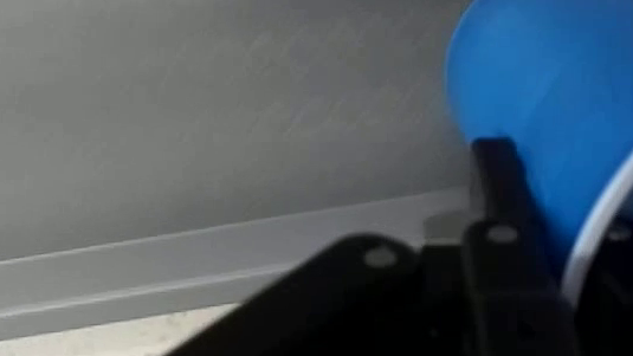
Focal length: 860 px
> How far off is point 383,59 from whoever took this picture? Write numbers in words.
twenty-six centimetres
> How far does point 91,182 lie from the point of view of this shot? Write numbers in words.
twenty-eight centimetres
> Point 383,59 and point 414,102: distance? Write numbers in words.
two centimetres
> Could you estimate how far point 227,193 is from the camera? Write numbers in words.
twenty-nine centimetres
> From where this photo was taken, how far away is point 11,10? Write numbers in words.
twenty-five centimetres
